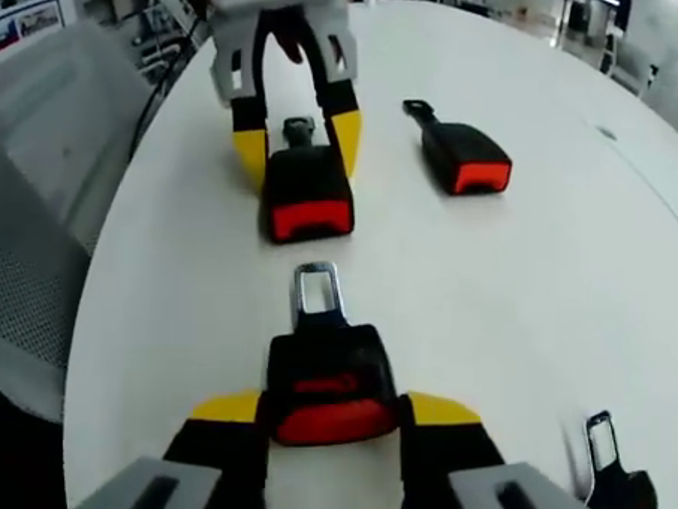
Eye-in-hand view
[INFO] depth reading for the surface at (488,379) (centimeters): 13.1
[INFO] the surface at (566,339) observed depth (centimeters): 14.0
[INFO] the surface at (515,313) distance to camera (centimeters): 15.3
[INFO] depth reading for the surface at (569,386) (centimeters): 12.2
[INFO] the surface at (325,273) distance from the surface at (515,313) (centimeters): 10.8
